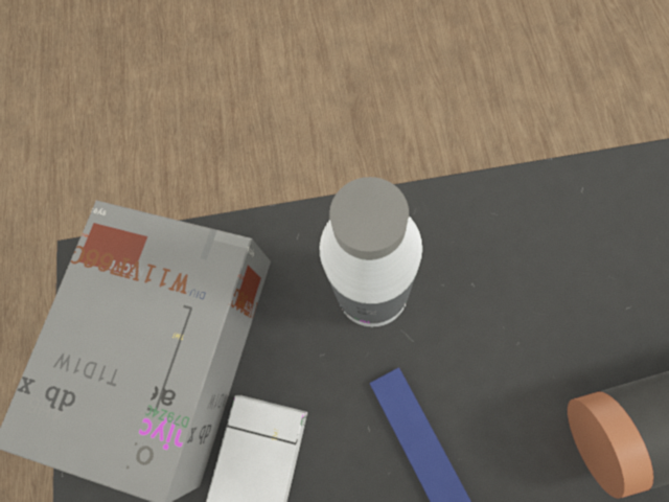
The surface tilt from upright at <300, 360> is 90°.
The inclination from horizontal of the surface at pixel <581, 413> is 90°.
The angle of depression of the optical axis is 74°.
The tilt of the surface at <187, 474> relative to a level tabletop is 90°.
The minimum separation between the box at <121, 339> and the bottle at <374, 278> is 5.0 cm.
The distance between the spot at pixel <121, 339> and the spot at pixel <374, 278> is 16.0 cm.
